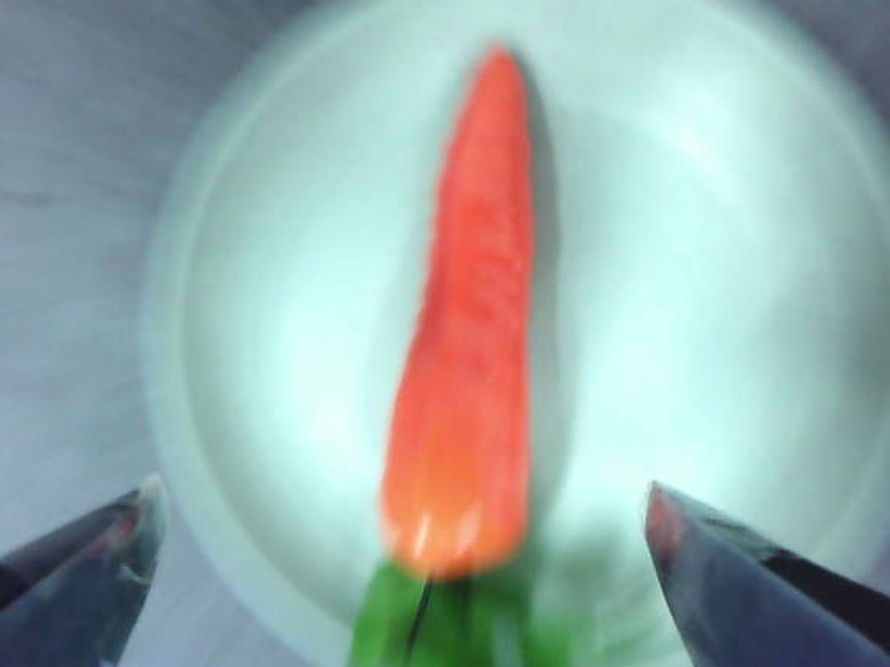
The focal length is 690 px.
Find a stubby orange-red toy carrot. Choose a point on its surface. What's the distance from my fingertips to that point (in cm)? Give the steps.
Where the fingertips would meet: at (408, 501), depth ≈ 13.4 cm
Stubby orange-red toy carrot: at (453, 496), depth ≈ 17.6 cm
Ahead = object depth - fingertip depth = 17.6 - 13.4 = 4.2 cm
Right of the fingertips ≈ 1.1 cm
Down from the fingertips ≈ 0.7 cm
Distance = √(ahead² + right² + down²) = √(4.2² + 1.1² + 0.7²) = 4.4 cm
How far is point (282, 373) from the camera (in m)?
0.225
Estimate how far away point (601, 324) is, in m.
0.201
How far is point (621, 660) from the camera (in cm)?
9.0
